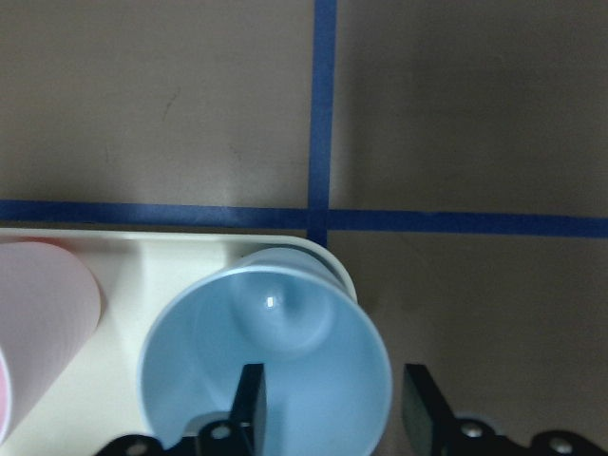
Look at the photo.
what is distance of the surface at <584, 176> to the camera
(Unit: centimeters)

Around 20.4 centimeters

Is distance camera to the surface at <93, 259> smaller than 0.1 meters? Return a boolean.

False

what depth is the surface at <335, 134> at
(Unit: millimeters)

Around 201 millimeters

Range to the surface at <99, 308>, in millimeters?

Around 211 millimeters

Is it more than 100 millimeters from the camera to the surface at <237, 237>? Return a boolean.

True

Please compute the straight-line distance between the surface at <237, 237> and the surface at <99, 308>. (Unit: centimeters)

Around 7.5 centimeters

